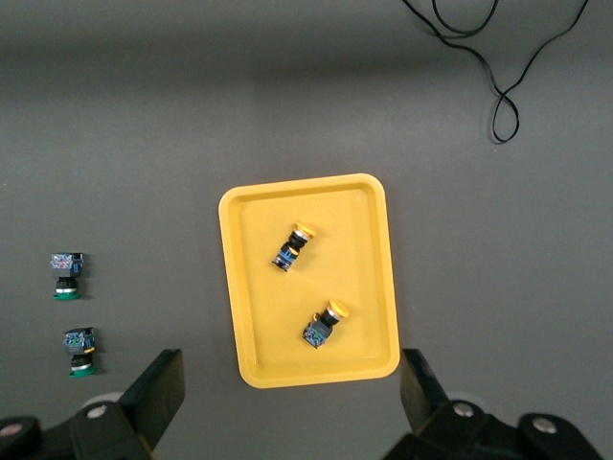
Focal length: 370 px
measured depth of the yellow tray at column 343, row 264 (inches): 24.4
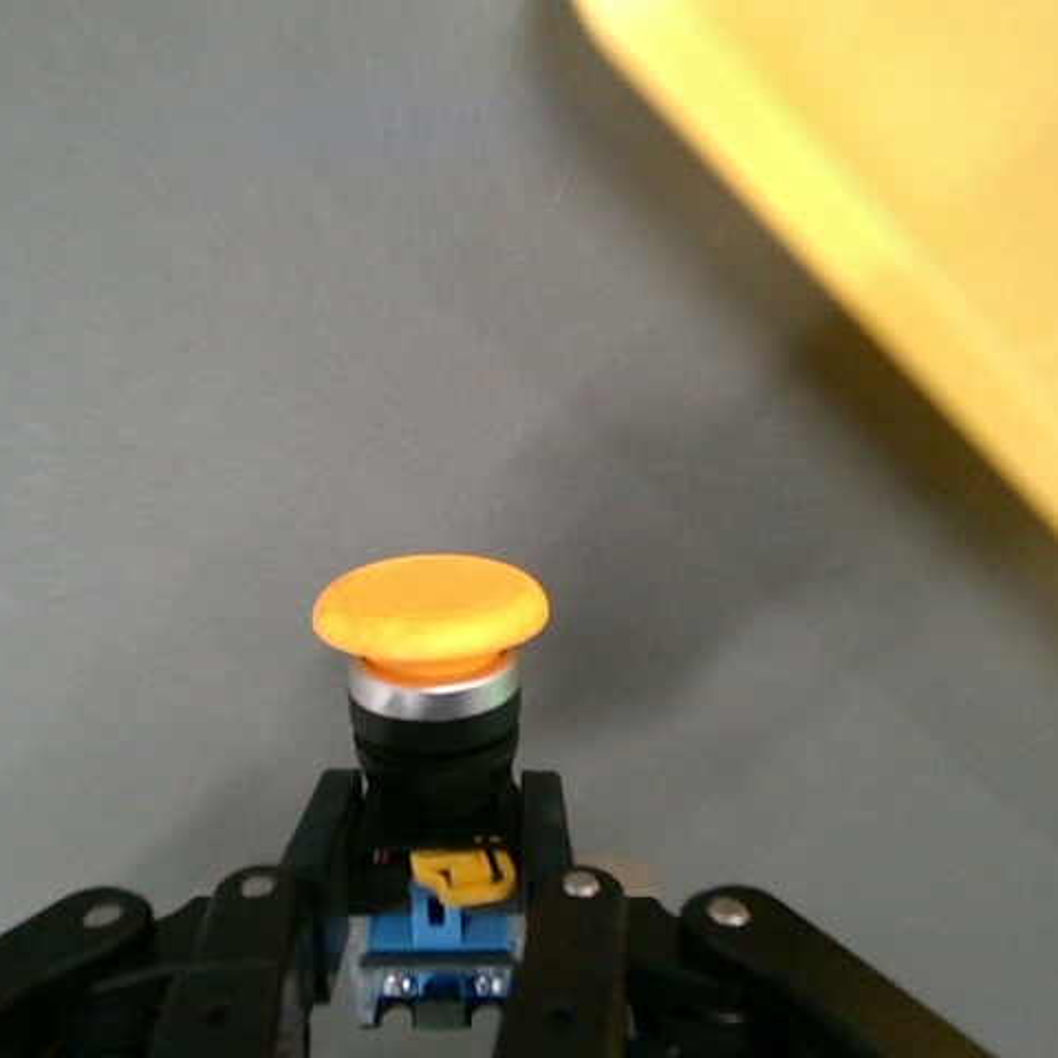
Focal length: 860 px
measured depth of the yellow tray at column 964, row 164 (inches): 7.5
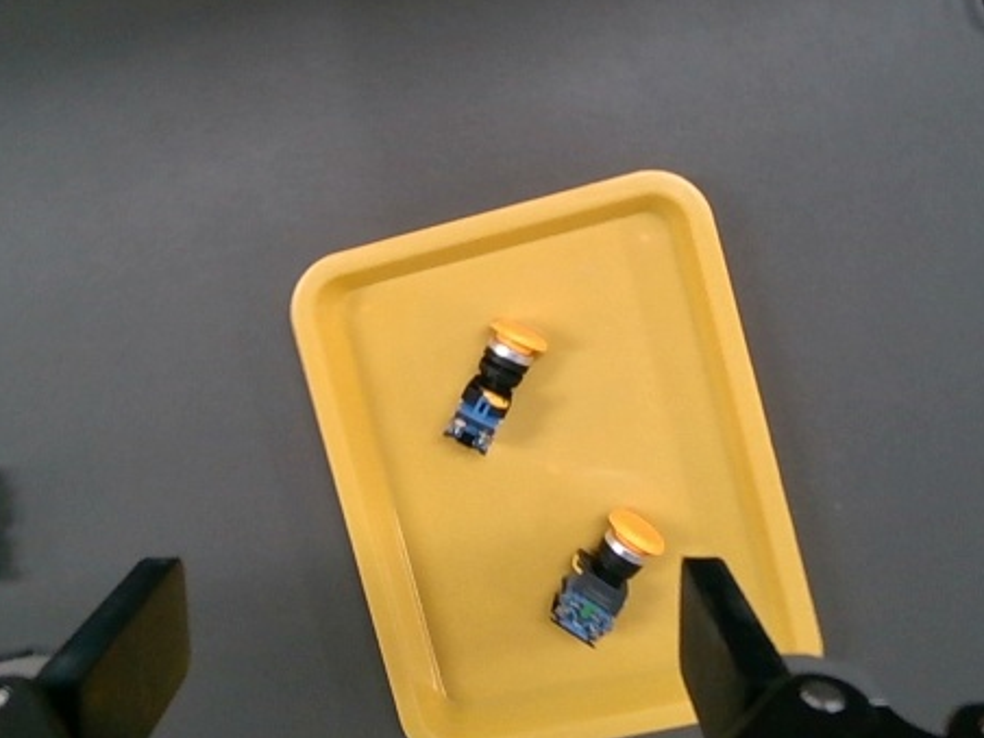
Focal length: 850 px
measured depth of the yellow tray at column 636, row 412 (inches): 21.1
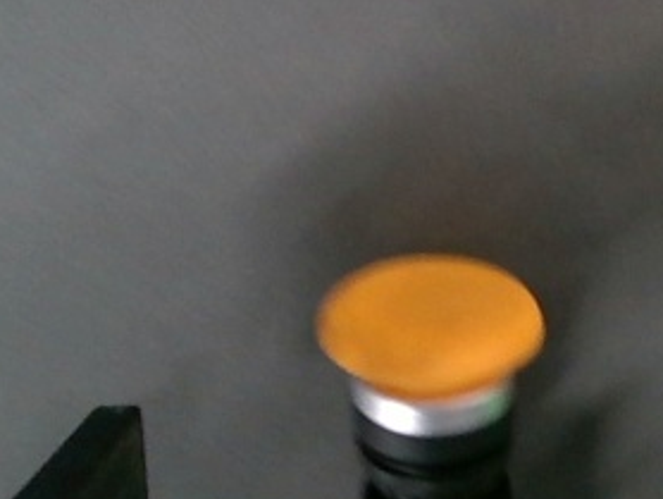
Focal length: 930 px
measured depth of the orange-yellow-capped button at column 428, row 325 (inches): 6.4
